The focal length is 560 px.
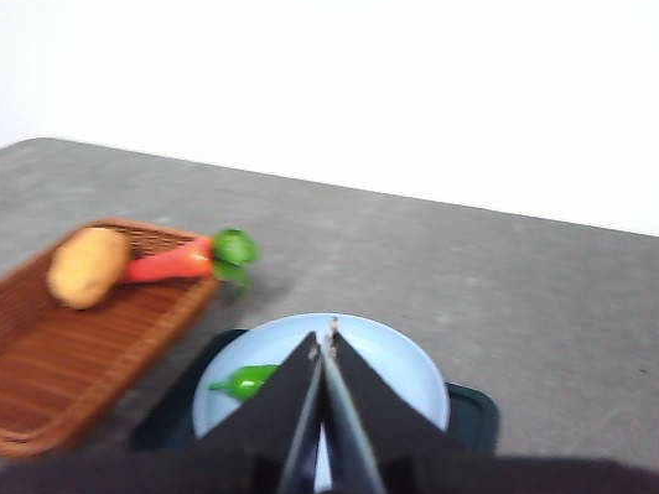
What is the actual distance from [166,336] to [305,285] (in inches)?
7.86

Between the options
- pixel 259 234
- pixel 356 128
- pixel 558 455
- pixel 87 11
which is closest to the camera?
pixel 558 455

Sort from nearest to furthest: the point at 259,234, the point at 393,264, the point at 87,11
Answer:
the point at 393,264 < the point at 259,234 < the point at 87,11

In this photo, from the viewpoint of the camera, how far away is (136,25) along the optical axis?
33.16 inches

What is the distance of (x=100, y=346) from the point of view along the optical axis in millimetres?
517

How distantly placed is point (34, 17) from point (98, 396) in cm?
75.8

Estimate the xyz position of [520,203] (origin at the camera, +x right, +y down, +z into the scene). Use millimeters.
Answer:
(261, -59, 767)

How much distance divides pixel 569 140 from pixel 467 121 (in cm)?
12.6

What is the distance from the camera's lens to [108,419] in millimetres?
460

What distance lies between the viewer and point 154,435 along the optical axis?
44.3 centimetres

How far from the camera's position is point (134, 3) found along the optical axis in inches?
32.46

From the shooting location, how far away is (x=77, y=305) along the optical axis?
54.1 centimetres

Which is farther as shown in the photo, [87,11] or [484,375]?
[87,11]

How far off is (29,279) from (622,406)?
546mm

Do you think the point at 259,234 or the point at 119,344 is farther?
the point at 259,234

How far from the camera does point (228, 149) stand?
896 mm

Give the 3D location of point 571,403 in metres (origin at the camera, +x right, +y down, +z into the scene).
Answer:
(0.205, 0.132, 0.480)

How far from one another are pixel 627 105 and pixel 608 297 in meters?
0.230

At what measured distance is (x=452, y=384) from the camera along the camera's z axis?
1.598 feet

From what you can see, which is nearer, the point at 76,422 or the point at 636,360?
the point at 76,422

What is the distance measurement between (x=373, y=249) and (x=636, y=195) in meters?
0.337

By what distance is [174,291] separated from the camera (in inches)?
23.21

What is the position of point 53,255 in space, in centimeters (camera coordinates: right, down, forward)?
(-27.6, 0.9, 55.9)
